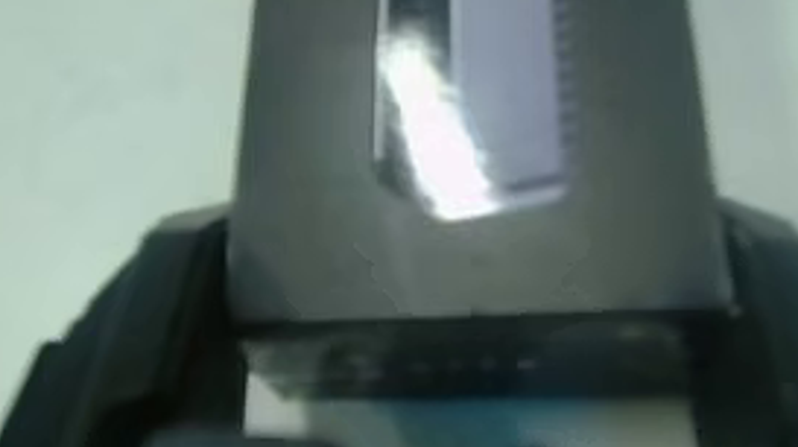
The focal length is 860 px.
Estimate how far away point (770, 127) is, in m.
0.135
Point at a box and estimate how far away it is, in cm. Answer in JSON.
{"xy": [475, 208], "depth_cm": 9.9}
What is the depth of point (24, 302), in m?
0.144
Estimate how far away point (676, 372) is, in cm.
10.6
